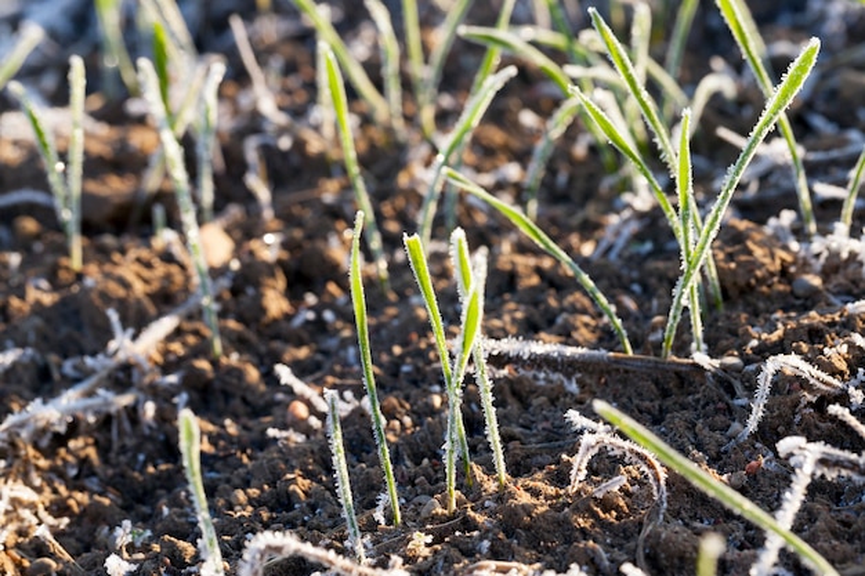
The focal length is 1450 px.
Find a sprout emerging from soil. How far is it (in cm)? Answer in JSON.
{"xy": [368, 365], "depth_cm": 36.5}
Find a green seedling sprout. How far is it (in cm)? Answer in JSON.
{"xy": [734, 177], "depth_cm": 37.8}
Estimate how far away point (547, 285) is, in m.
0.473
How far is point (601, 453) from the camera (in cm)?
37.6
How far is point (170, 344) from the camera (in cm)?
48.0
